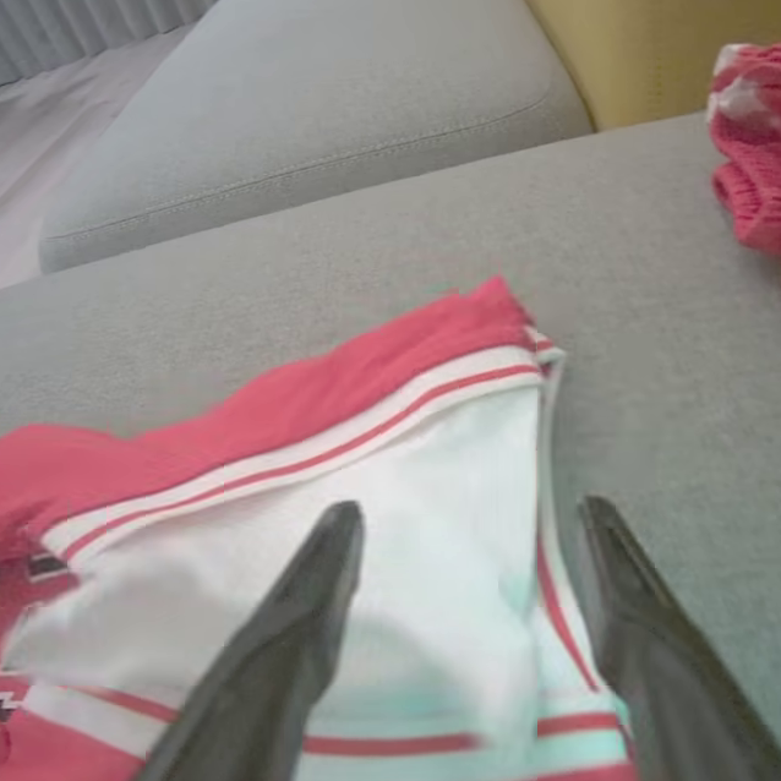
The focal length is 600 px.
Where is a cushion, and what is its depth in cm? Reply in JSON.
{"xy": [342, 86], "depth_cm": 56.5}
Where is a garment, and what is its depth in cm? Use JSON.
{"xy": [81, 551], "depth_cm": 17.5}
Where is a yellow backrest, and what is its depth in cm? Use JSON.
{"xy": [640, 31], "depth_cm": 44.0}
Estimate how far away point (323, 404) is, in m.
0.203
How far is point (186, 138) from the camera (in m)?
0.577
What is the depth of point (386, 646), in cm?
15.0
